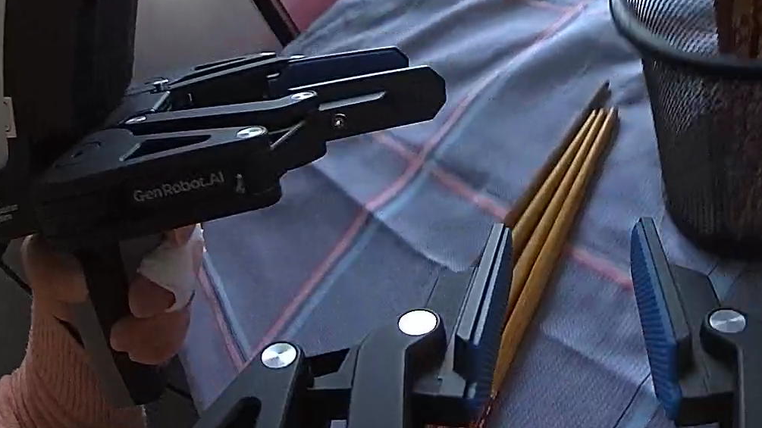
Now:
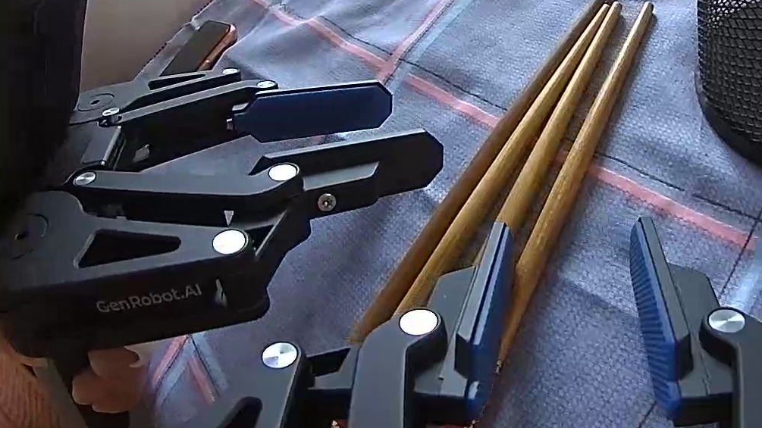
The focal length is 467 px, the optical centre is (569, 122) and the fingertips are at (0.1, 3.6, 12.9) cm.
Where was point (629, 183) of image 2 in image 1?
[603, 265]
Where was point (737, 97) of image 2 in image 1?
[684, 199]
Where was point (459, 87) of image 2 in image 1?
[475, 183]
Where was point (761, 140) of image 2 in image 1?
[705, 232]
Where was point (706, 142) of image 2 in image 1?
[665, 231]
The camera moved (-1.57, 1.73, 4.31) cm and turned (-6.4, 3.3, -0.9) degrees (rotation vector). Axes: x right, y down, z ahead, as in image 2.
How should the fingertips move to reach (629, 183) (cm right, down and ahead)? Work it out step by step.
Match in image 1: (603, 265)
Lens distortion: small
Corrected for the turn = (603, 265) rotated by (6.4, -3.3, 0.9) degrees = (574, 210)
Parallax in x = 574 - 629 = -55 px
Pixels from centre = 574 - 569 = 5 px
Depth = (focal length * move right - pixels from centre * move ahead) / parallax = (467 * (-1.57) - 5 * 4.31) / (-55) = (-733.19 - 21.55) / (-55) = -754.74 / (-55) = 13.7 cm
Right of the camera = (x - centre x) * depth / focal length = (629 - 569) * 13.7 / 467 = 1.8 cm
Down from the camera = (y - centre y) * depth / focal length = (183 - 122) * 13.7 / 467 = 1.8 cm
Offset = (right, down, depth) - fingertips = (1.8, 1.8, 13.7) - (0.1, 3.6, 12.9) = (1.7, -1.8, 0.8) cm
Is that point where the fingertips would close? maybe
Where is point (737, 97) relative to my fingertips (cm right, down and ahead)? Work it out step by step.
Match in image 1: (684, 199)
Lens distortion: small
Corrected for the turn = (684, 199) rotated by (6.4, -3.3, 0.9) degrees = (654, 147)
Parallax in x = 654 - 737 = -83 px
Pixels from centre = 654 - 569 = 85 px
Depth = (focal length * move right - pixels from centre * move ahead) / parallax = (467 * (-1.57) - 85 * 4.31) / (-83) = (-733.19 - 366.35) / (-83) = -1099.54 / (-83) = 13.2 cm
Right of the camera: about 5.0 cm
Down from the camera: about -0.7 cm
Offset = (right, down, depth) - fingertips = (5.0, -0.7, 13.2) - (0.1, 3.6, 12.9) = (4.9, -4.3, 0.3) cm
Is that point where the fingertips would close? no
